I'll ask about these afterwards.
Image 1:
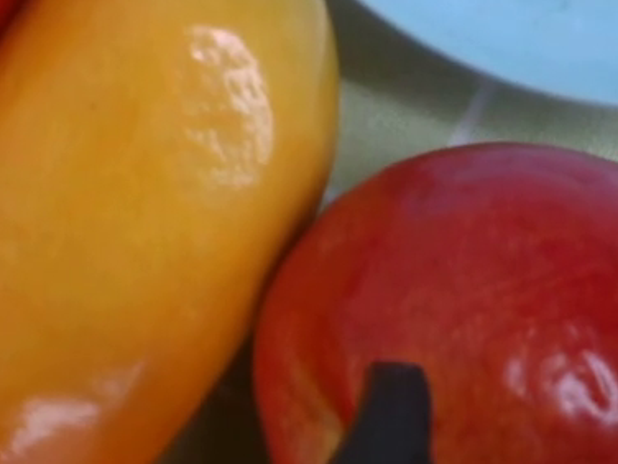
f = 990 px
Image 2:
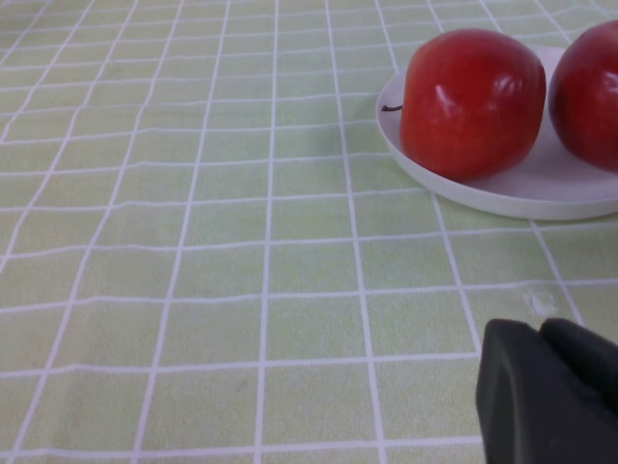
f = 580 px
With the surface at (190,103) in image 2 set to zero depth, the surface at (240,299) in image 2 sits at -14.8 centimetres.
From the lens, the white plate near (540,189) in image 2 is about 33.8 centimetres away.
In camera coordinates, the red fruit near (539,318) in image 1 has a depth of 12.9 centimetres.
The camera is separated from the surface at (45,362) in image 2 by 27.1 centimetres.
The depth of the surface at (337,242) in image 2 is 31.7 centimetres.
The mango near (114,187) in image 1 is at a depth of 15.6 centimetres.
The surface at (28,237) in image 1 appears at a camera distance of 15.9 centimetres.
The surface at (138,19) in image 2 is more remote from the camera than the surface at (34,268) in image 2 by 24.8 centimetres.
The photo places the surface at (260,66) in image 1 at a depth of 15.7 centimetres.
